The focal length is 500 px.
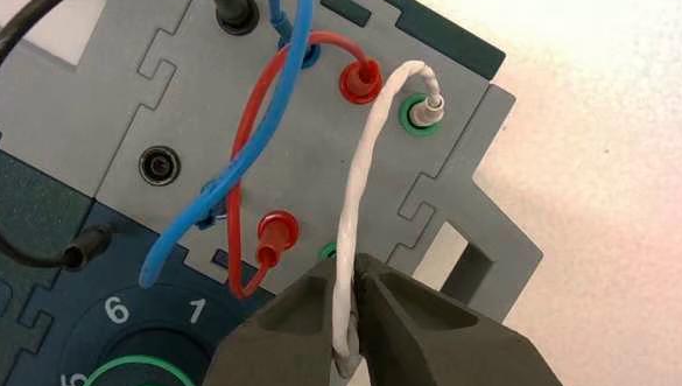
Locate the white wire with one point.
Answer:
[363, 181]

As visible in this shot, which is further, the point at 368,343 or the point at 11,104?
the point at 11,104

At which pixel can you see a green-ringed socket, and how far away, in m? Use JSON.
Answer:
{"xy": [424, 113], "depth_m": 0.157}

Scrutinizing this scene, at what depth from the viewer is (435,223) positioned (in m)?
0.172

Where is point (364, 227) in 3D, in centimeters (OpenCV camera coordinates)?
(0.8, 1.2, 17.2)

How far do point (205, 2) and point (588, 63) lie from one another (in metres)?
0.190

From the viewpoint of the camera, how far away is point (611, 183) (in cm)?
26.0

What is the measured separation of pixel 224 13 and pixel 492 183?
0.546 feet

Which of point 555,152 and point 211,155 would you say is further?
point 555,152

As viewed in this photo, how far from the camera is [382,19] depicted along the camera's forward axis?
0.529ft

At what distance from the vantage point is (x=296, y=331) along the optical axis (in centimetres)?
8.7

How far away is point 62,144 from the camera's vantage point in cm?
16.3

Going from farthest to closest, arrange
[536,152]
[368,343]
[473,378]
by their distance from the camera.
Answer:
[536,152] > [368,343] > [473,378]

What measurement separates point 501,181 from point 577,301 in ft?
0.257

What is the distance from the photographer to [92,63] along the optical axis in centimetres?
16.0

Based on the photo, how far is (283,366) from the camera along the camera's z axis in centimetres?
7.6

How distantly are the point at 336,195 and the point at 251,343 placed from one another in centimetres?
9.2

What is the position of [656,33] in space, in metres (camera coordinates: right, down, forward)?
(0.156, -0.079, 0.249)

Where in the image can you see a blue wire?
(265, 130)

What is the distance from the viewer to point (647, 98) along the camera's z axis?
10.00 inches
